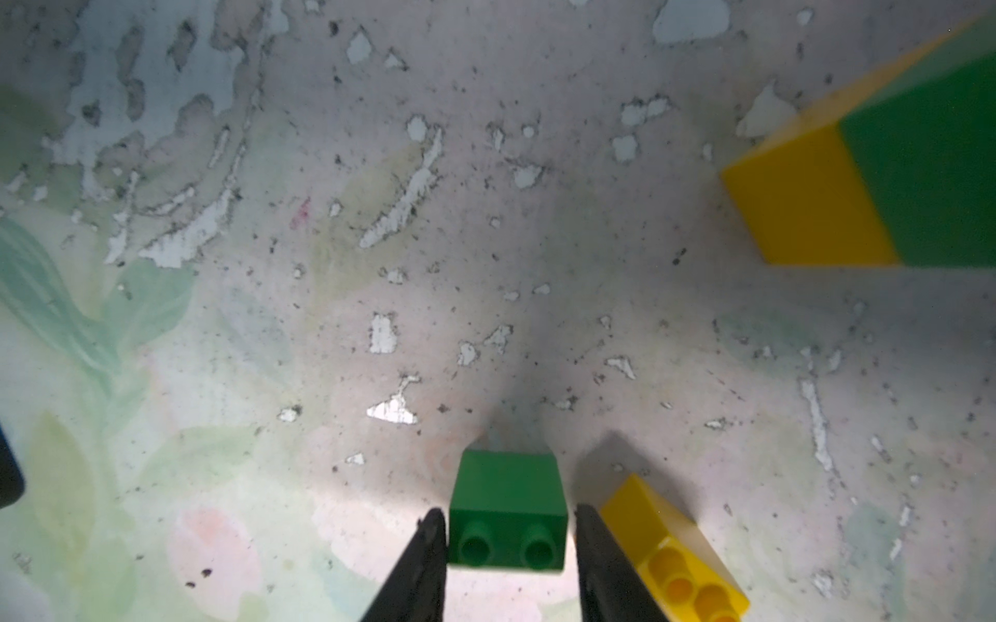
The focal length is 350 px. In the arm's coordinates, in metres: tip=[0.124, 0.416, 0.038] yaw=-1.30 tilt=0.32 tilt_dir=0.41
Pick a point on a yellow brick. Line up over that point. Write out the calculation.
Yellow brick: pixel (674, 550)
Spot straight below the gripper: (505, 522)
Gap right in the image: about 0.045 m
Gap up in the image: about -0.005 m
Image right, in the arm's axes = (cos(yaw), sin(yaw)) = (cos(-1.30), sin(-1.30)) = (0.267, -0.964)
Image up, in the arm's axes = (-sin(yaw), cos(yaw)) = (0.964, 0.267)
Move = gap right * image right + gap up * image up = 0.045 * (0.267, -0.964) + (-0.005) * (0.964, 0.267) = (0.007, -0.045) m
New position = tip + move = (0.124, 0.416) + (0.007, -0.045) = (0.131, 0.371) m
Distance to move = sqrt(0.007^2 + (-0.045)^2) = 0.046 m
Lined up already (within 0.02 m)? 0.046 >= 0.02, so no
